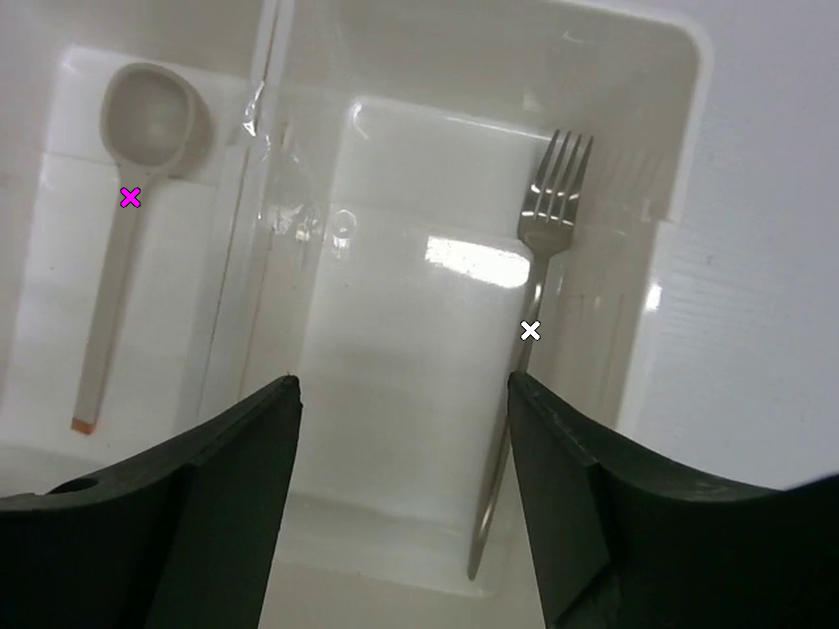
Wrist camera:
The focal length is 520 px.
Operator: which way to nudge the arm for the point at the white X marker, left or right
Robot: right
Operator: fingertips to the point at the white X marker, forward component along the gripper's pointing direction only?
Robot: 78 mm
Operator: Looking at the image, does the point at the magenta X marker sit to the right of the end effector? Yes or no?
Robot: no
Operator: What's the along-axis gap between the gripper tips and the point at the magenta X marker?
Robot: 126 mm
